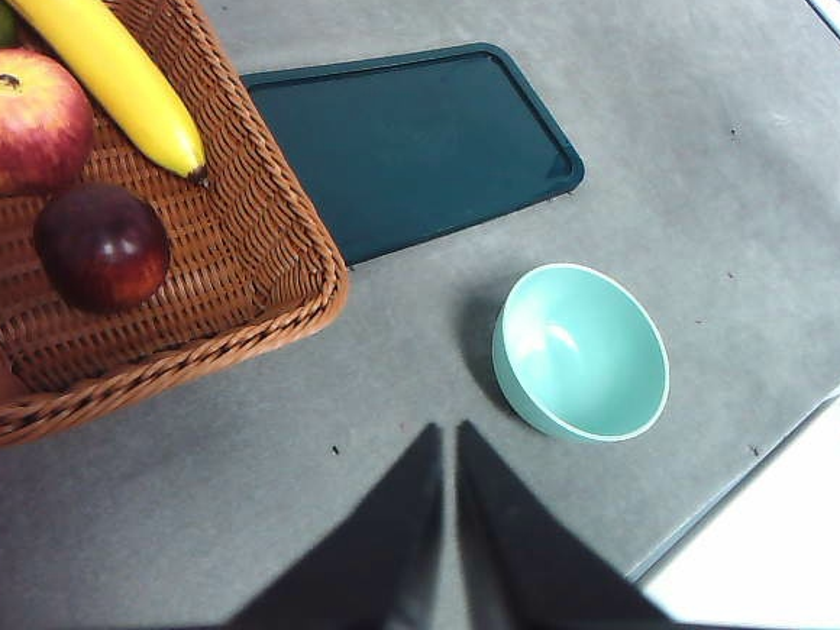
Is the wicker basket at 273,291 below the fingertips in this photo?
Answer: Nope.
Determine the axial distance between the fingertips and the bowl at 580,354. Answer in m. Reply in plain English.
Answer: Counting only the direction the gripper points, the bowl at 580,354 is ahead of the jaw tips by 0.319 m.
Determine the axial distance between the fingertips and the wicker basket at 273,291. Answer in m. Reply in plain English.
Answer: Counting only the direction the gripper points, the wicker basket at 273,291 is ahead of the jaw tips by 0.257 m.
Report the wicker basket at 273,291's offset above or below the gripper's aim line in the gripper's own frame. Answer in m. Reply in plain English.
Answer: In gripper coordinates, the vertical correction needed to align with the wicker basket at 273,291 is 0.070 m down.
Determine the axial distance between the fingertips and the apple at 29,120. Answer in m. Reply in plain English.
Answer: Counting only the direction the gripper points, the apple at 29,120 is ahead of the jaw tips by 0.225 m.
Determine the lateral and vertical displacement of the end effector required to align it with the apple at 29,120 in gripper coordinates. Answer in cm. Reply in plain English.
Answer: Aligning the claw with the apple at 29,120 in the end effector's frame takes 20.7 cm left and 3.2 cm up.
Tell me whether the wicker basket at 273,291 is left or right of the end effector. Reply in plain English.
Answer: The side of the gripper that the wicker basket at 273,291 is on is the left.
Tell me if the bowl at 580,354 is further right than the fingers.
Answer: yep
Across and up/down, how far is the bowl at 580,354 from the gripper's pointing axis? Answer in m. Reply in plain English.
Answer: To line the gripper up with the bowl at 580,354 in its own frame, it should move 0.091 m right and 0.142 m down.
